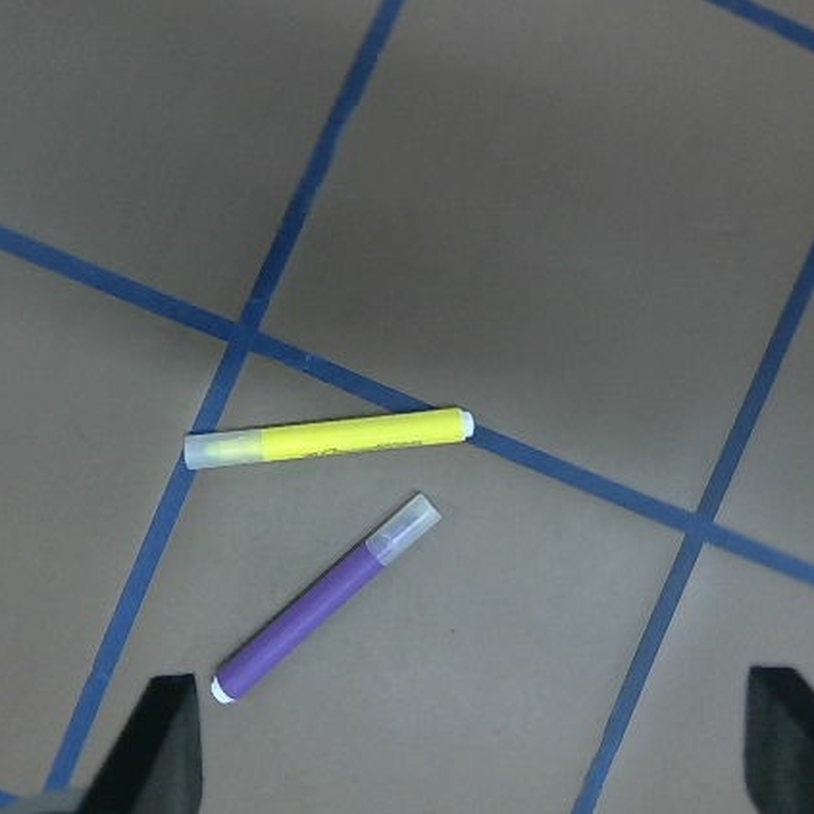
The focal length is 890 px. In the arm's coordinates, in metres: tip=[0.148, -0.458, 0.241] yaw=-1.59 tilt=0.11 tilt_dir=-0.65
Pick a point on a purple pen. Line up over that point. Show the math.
Purple pen: at (416, 516)
Spot straight below the gripper: (390, 492)
Offset right in the picture ≈ 0.011 m
Offset up in the picture ≈ -0.011 m
Picture right, in the arm's axes = (cos(yaw), sin(yaw)) = (cos(-1.59), sin(-1.59)) = (-0.019, -1.000)
Picture up, in the arm's axes = (-sin(yaw), cos(yaw)) = (1.000, -0.019)
Move = offset right · picture right + offset up · picture up = 0.011 · (-0.019, -1.000) + (-0.011) · (1.000, -0.019) = (-0.011, -0.011) m
Goal = tip + move = (0.148, -0.458) + (-0.011, -0.011) = (0.137, -0.469) m
Distance to move = √((-0.011)² + (-0.011)²) = 0.016 m
Lined up before moving (within 0.02 m)? 0.016 < 0.02, so yes
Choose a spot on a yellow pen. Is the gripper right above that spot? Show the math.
Yellow pen: at (437, 426)
Spot straight below the gripper: (390, 492)
Offset right in the picture ≈ 0.021 m
Offset up in the picture ≈ 0.029 m
Picture right, in the arm's axes = (cos(yaw), sin(yaw)) = (cos(-1.59), sin(-1.59)) = (-0.019, -1.000)
Picture up, in the arm's axes = (-sin(yaw), cos(yaw)) = (1.000, -0.019)
Move = offset right · picture right + offset up · picture up = 0.021 · (-0.019, -1.000) + 0.029 · (1.000, -0.019) = (0.029, -0.022) m
Goal = tip + move = (0.148, -0.458) + (0.029, -0.022) = (0.177, -0.480) m
Distance to move = √(0.029² + (-0.022)²) = 0.036 m
Lined up (within 0.02 m)? 0.036 ≥ 0.02, so no
